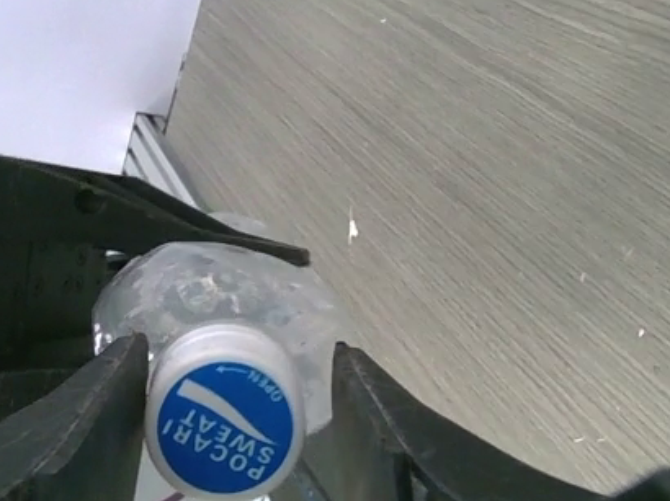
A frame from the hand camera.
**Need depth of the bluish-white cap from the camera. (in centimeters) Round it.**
13 cm

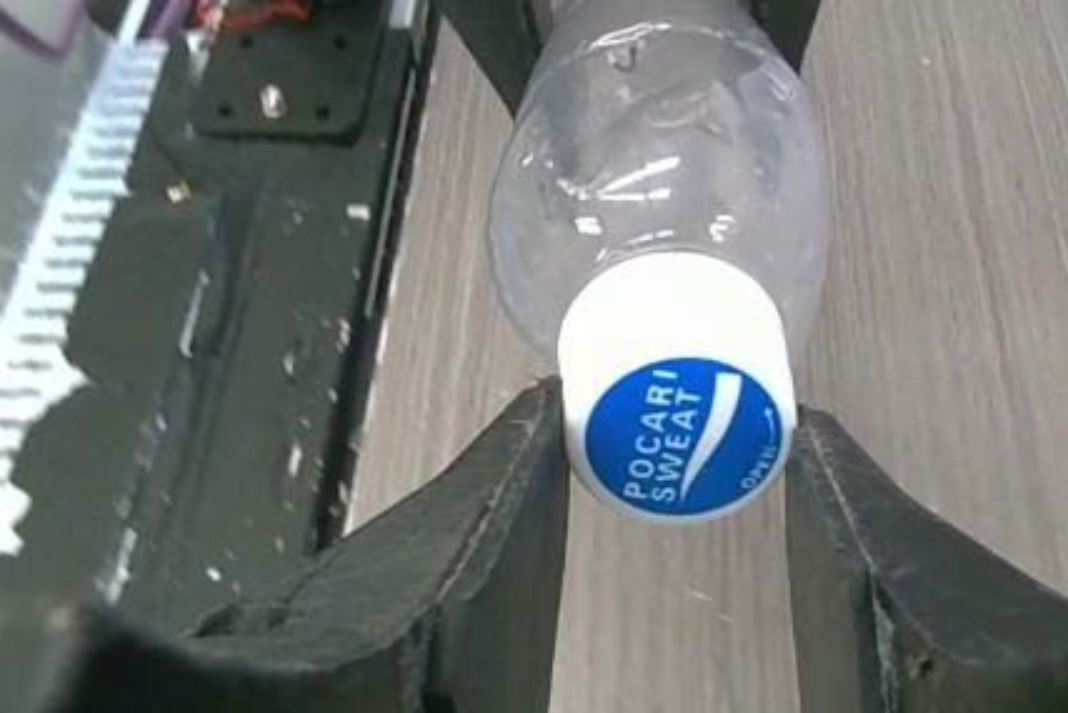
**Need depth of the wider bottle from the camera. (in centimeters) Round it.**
16 cm

